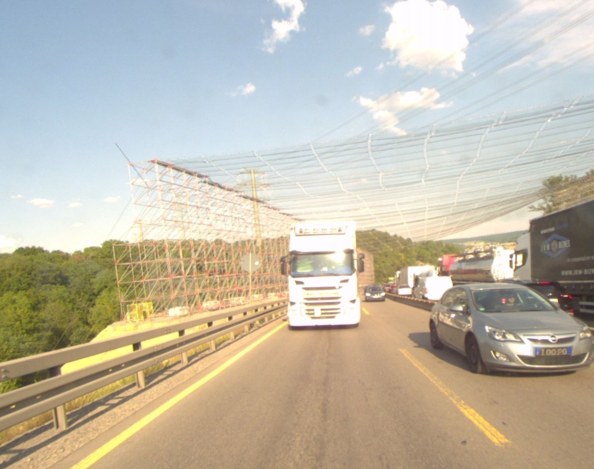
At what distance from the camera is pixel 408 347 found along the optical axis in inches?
404

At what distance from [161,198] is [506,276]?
34050mm

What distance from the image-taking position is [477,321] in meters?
7.40

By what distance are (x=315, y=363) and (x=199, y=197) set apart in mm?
45734

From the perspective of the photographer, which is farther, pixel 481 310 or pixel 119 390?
pixel 481 310

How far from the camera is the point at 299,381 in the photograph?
717 cm

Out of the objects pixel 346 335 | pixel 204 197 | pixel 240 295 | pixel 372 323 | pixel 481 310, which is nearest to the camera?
pixel 481 310

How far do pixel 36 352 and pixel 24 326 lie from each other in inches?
326

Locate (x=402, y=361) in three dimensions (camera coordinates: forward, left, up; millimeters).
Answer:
(8366, -2213, -2640)

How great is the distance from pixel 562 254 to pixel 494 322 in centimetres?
983

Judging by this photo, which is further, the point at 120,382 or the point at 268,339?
the point at 268,339

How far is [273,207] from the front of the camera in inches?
3036

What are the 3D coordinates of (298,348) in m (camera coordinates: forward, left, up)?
(10.91, -0.08, -3.04)

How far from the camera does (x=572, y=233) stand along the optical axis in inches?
557

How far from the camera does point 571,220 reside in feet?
46.0

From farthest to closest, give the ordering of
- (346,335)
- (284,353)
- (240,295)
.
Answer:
1. (240,295)
2. (346,335)
3. (284,353)

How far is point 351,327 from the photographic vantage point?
15494 millimetres

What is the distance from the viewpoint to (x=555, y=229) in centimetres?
1513

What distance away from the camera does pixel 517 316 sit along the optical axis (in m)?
7.13

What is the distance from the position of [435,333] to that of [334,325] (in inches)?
209

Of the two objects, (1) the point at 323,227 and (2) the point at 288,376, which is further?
(1) the point at 323,227

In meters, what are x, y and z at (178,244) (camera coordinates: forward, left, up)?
(46.42, 12.35, -1.23)

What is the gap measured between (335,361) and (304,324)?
503cm
